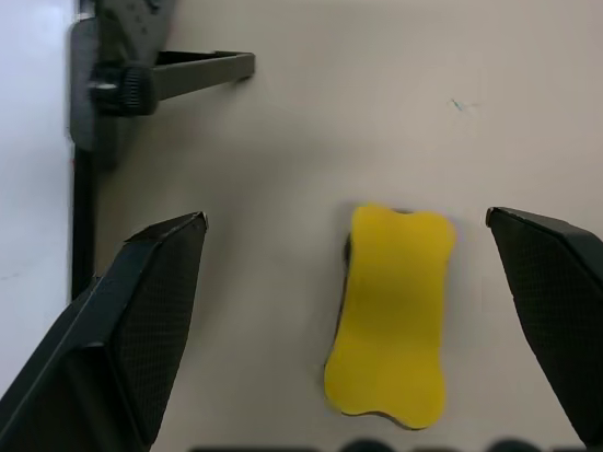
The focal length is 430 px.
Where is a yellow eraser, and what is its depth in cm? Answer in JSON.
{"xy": [392, 316], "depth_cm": 15.3}
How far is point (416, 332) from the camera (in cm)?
15.0
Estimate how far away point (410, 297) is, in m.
0.154
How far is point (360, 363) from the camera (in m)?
0.147
